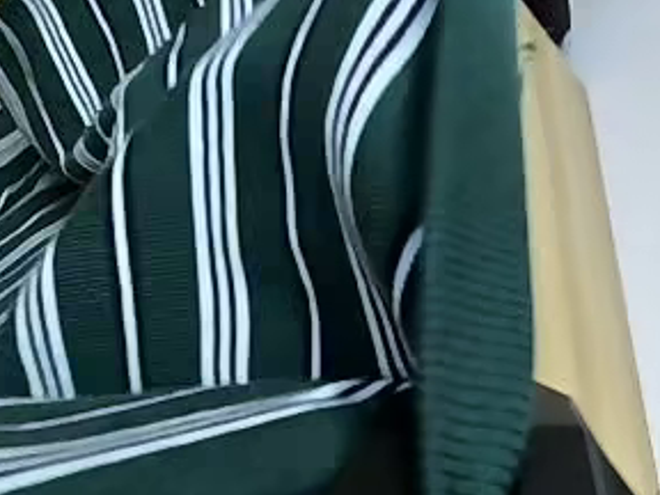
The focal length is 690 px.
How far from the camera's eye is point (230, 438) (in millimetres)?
92

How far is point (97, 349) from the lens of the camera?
0.470ft

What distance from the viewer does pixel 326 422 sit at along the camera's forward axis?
3.39 inches

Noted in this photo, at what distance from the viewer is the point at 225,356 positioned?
129mm

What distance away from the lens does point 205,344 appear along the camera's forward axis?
13.1cm
